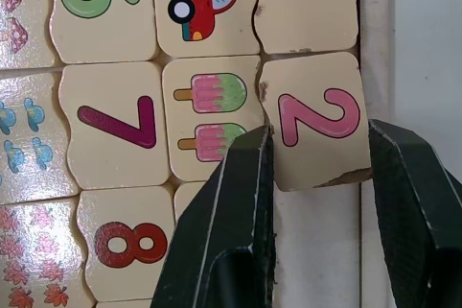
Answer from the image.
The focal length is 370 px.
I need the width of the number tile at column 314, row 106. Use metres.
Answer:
roughly 0.024 m
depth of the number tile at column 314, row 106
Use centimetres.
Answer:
roughly 9.7 cm
